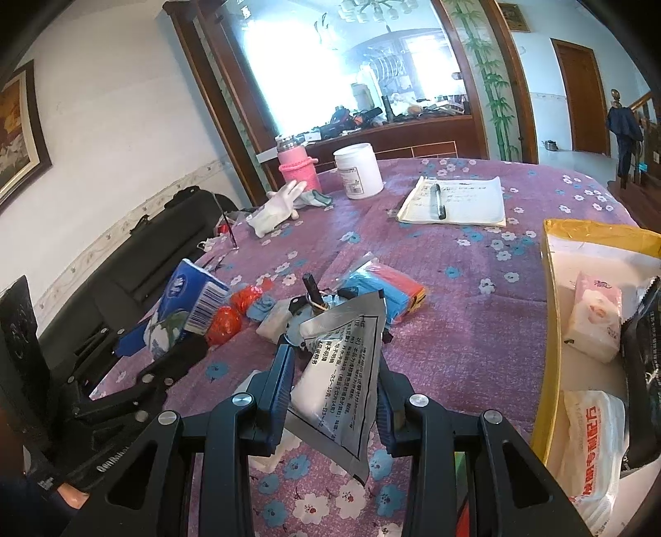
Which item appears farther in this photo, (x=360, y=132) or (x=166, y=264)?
(x=166, y=264)

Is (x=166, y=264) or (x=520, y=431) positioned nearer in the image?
(x=520, y=431)

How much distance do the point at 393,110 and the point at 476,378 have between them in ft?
4.20

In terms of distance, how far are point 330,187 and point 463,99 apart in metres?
0.83

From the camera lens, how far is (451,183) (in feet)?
1.42

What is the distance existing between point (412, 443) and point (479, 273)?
0.752 ft

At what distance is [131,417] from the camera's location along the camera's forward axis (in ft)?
0.28

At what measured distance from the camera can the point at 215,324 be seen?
28.0 centimetres

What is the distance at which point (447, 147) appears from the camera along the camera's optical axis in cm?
90.4

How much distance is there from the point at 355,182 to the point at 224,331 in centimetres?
38.5

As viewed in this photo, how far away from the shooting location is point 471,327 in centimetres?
19.3

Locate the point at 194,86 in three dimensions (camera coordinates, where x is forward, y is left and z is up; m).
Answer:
(1.286, 0.999, 1.516)

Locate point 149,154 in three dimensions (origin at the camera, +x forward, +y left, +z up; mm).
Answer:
(1171, 1127, 838)

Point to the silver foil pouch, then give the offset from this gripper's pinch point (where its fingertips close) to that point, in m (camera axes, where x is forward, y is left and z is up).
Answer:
(339, 364), offset (-0.021, -0.005, 0.002)

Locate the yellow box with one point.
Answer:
[550, 331]

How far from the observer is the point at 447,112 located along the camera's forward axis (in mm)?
825

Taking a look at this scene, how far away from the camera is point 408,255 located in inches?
11.98

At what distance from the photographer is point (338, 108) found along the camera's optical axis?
1088mm

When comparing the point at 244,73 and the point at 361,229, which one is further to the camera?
the point at 244,73
